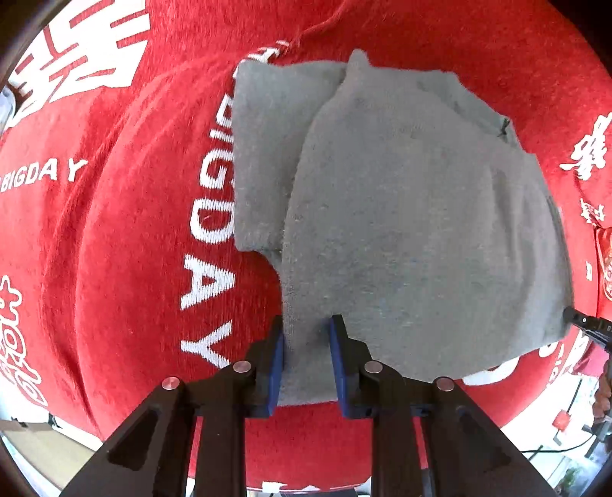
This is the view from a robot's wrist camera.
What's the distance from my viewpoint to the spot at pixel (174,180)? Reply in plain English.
The spot at pixel (174,180) has a depth from the camera of 5.7 in.
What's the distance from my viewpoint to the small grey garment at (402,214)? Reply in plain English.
The small grey garment at (402,214) has a depth from the camera of 5.8 in.
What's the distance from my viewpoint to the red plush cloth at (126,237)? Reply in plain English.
The red plush cloth at (126,237) has a depth from the camera of 5.6 in.
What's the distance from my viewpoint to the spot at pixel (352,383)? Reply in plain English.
The spot at pixel (352,383) has a depth from the camera of 2.9 in.
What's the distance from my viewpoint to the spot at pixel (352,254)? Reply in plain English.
The spot at pixel (352,254) has a depth from the camera of 5.5 in.
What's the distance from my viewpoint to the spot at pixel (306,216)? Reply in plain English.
The spot at pixel (306,216) has a depth from the camera of 5.3 in.
